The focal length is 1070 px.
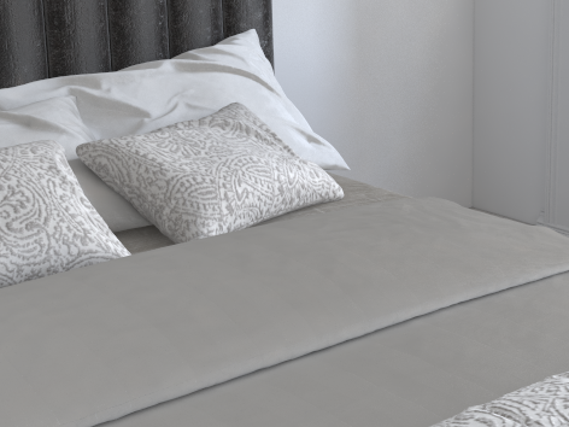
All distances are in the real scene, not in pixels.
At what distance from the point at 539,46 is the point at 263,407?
273 centimetres

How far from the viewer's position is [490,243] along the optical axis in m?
1.94

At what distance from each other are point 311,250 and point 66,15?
1.11 meters

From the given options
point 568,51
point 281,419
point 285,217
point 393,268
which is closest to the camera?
point 281,419

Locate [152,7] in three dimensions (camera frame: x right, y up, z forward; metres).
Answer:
(-0.34, 0.53, 2.74)

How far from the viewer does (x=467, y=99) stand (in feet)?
13.6

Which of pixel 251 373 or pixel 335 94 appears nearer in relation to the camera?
pixel 251 373

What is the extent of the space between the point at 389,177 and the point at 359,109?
0.31 metres

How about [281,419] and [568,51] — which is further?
[568,51]

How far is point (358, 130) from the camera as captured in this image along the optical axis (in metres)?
3.87

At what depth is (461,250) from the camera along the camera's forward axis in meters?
1.89

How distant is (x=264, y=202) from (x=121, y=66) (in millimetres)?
712

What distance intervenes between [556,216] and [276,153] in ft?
5.93

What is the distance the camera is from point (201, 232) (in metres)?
2.10

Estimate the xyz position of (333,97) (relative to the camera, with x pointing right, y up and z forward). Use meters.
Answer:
(0.17, 0.41, 3.77)

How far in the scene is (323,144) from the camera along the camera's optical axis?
276 cm

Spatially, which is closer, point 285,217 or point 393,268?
point 393,268

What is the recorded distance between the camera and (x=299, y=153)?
268cm

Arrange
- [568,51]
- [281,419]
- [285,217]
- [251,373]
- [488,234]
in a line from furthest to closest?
[568,51]
[285,217]
[488,234]
[251,373]
[281,419]

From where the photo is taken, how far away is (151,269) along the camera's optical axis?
1.77m

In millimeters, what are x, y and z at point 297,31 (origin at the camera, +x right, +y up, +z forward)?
(43, 619, 3623)

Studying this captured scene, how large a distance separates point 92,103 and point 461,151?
1.97 meters

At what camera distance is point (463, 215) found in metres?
2.20
